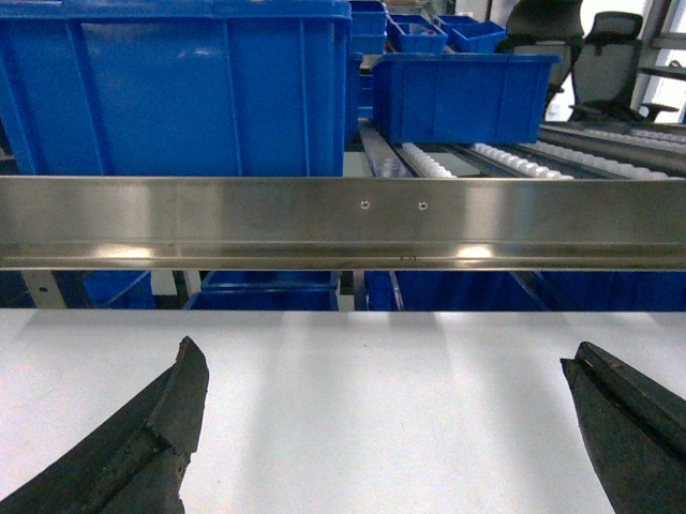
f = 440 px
Which object lies further away from the lens, pixel column 110, row 463 or pixel column 427, row 408? Answer in a sentence. Answer: Of pixel column 110, row 463 and pixel column 427, row 408, the one farther from the camera is pixel column 427, row 408.
How far apart, point to point, are pixel column 177, row 213 and pixel column 110, row 463? Answer in a sentence. Answer: From pixel column 177, row 213 to pixel column 110, row 463 it is 39.9 cm.
Checking: how far is pixel column 427, row 408 from pixel column 389, row 361? Answer in a sentence. Answer: Pixel column 427, row 408 and pixel column 389, row 361 sit about 7.1 cm from each other.
How long would a straight line from pixel column 357, row 213 to pixel column 55, row 44 be? Answer in a sentence. Answer: Pixel column 357, row 213 and pixel column 55, row 44 sit about 30.6 cm from each other.
If I'm looking through this camera, how far away is pixel column 55, row 44? Answer in a sentence. Answer: Pixel column 55, row 44 appears at a camera distance of 37.5 cm.
Compute the depth of pixel column 337, row 100 in camera coordinates. Answer in a sentence. Answer: In this image, the depth of pixel column 337, row 100 is roughly 41.2 cm.
Can you tell how far pixel column 389, row 361 is from the camera? Answer in a sentence. Answer: The distance between the lens and pixel column 389, row 361 is 46.9 cm.
Estimate depth: pixel column 177, row 213. Answer in a sentence. Answer: The camera sees pixel column 177, row 213 at a depth of 43.0 cm.
